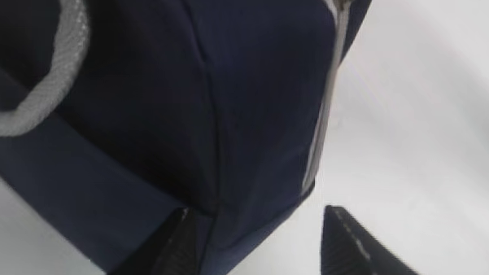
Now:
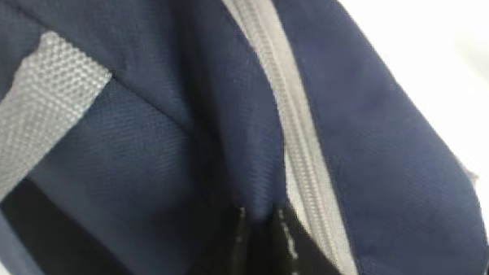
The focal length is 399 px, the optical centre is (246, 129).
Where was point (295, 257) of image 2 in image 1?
on the gripper
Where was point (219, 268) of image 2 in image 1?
on the gripper
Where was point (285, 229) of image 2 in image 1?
on the gripper
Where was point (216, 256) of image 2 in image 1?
on the gripper
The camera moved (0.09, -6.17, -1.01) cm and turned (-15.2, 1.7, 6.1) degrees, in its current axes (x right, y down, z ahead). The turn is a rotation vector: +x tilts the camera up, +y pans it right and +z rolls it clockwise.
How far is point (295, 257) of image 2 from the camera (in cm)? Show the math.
Same point in image 1: it moves with the camera, so can't triangulate
Depth ≈ 8.7 cm
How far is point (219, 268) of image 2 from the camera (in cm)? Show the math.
Same point in image 1: it moves with the camera, so can't triangulate
Depth ≈ 8.2 cm
